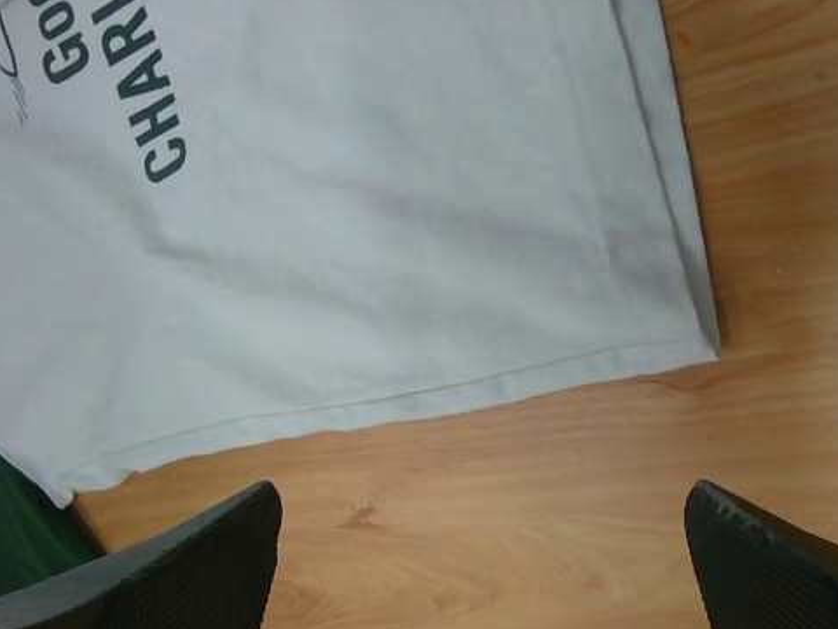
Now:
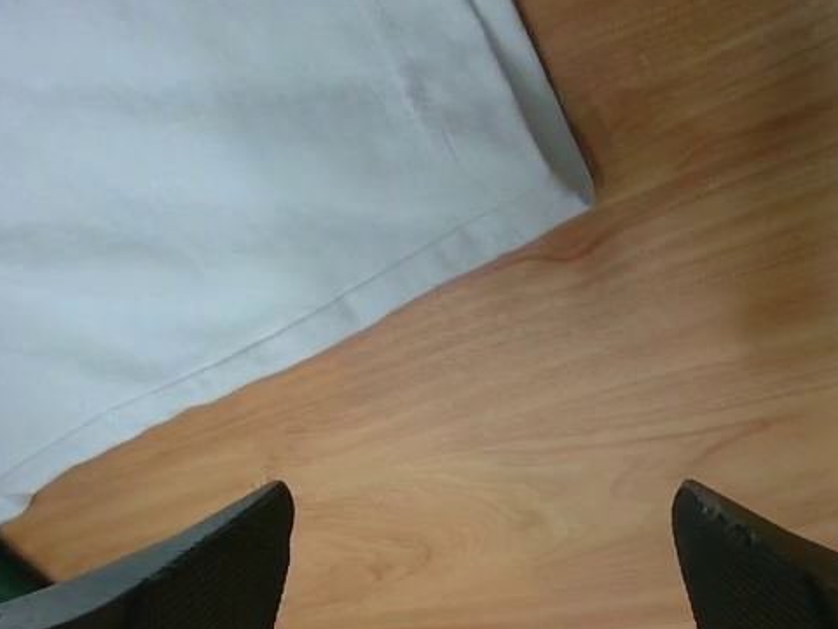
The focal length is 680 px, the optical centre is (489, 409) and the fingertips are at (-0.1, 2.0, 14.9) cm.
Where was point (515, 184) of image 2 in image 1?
[669, 330]
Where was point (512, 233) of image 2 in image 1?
[653, 362]
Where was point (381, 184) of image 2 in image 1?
[562, 304]
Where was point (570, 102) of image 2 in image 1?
[719, 285]
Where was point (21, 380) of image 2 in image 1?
[177, 374]
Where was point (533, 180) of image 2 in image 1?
[685, 331]
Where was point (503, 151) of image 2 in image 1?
[668, 305]
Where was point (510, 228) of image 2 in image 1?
[653, 358]
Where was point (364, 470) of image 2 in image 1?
[461, 514]
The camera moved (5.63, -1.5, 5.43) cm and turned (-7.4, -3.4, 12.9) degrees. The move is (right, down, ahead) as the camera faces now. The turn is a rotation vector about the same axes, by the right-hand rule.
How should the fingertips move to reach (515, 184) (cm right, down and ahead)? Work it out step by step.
Match in image 1: (669, 330)
Lens distortion: small
Corrected for the turn = (669, 330) rotated by (7.4, 3.4, -12.9) degrees = (685, 193)
Parallax in x = 685 - 515 = 170 px
Pixels from centre = 685 - 489 = 196 px
Depth = (focal length * move right - pixels from centre * move ahead) / parallax = (680 * 5.63 - 196 * 5.43) / 170 = (3828.4 - 1064.28) / 170 = 2764.12 / 170 = 16.3 cm
Right of the camera = (x - centre x) * depth / focal length = (515 - 489) * 16.3 / 680 = 0.6 cm
Down from the camera = (y - centre y) * depth / focal length = (184 - 409) * 16.3 / 680 = -5.4 cm
Offset = (right, down, depth) - fingertips = (0.6, -5.4, 16.3) - (-0.1, 2.0, 14.9) = (0.7, -7.4, 1.4) cm
Would the fingertips close on that exact spot? no
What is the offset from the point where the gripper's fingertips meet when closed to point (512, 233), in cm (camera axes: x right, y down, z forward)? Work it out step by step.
Match in image 1: (653, 362)
Lens distortion: small
Corrected for the turn = (653, 362) rotated by (7.4, 3.4, -12.9) degrees = (675, 230)
Parallax in x = 675 - 512 = 163 px
Pixels from centre = 675 - 489 = 186 px
Depth = (focal length * move right - pixels from centre * move ahead) / parallax = (680 * 5.63 - 186 * 5.43) / 163 = (3828.4 - 1009.98) / 163 = 2818.42 / 163 = 17.3 cm
Right of the camera = (x - centre x) * depth / focal length = (512 - 489) * 17.3 / 680 = 0.6 cm
Down from the camera = (y - centre y) * depth / focal length = (233 - 409) * 17.3 / 680 = -4.5 cm
Offset = (right, down, depth) - fingertips = (0.6, -4.5, 17.3) - (-0.1, 2.0, 14.9) = (0.7, -6.5, 2.4) cm
Would the fingertips close on that exact spot? no
